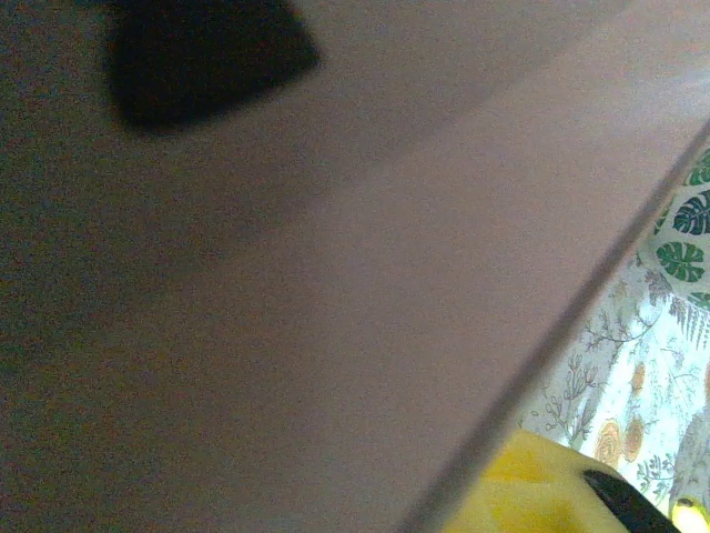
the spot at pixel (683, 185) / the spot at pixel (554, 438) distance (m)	0.143
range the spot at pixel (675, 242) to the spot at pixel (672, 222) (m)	0.010
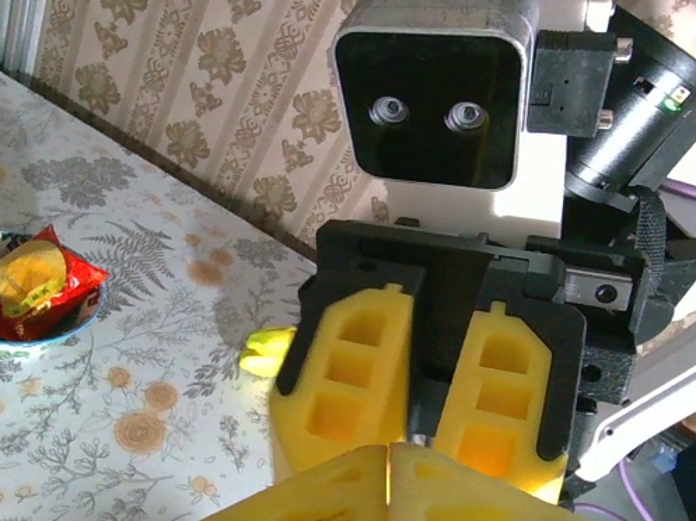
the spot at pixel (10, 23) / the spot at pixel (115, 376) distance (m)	0.533
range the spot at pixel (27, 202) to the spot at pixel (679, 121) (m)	0.599
